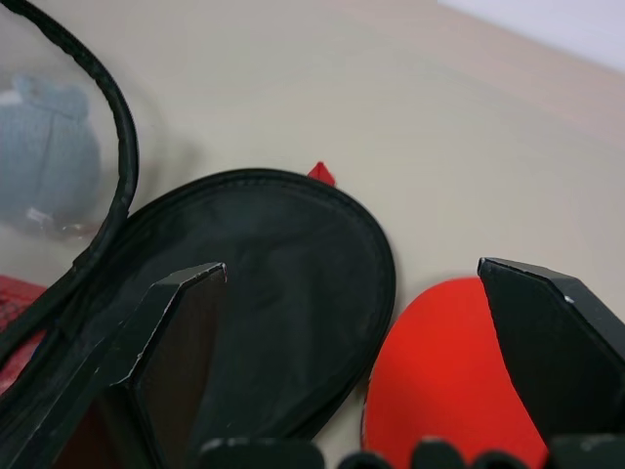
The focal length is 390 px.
[request] Depth to the surface at (386, 307), please. (in cm)
[reply] The depth of the surface at (386, 307) is 22.3 centimeters.
[request] How far away does the surface at (198, 234) sit from the point where this was shot in cm?
[reply] The surface at (198, 234) appears at a camera distance of 25.0 centimeters.
[request] what depth is the surface at (34, 341) at
(in cm)
[reply] The camera is separated from the surface at (34, 341) by 19.7 centimeters.
